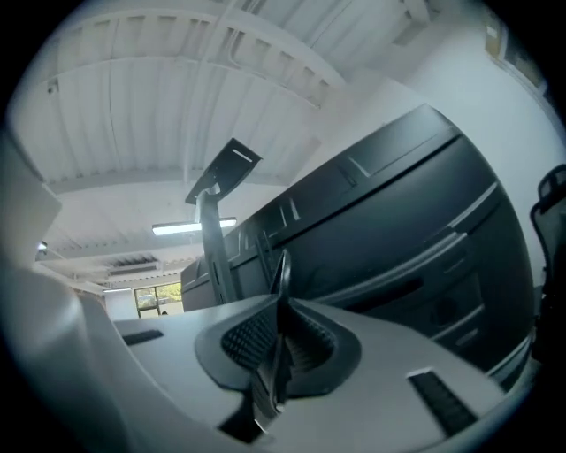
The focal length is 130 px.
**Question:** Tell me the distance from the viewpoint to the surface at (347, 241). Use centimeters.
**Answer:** About 20.0 centimeters.

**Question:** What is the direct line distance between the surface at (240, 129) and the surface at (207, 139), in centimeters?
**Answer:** About 36.4 centimeters.

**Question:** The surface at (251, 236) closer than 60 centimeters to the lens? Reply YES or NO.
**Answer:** YES.

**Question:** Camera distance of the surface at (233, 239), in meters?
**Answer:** About 0.393 meters.

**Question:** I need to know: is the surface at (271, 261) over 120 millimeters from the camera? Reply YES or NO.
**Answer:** YES.

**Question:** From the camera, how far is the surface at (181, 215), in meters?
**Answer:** About 1.960 meters.

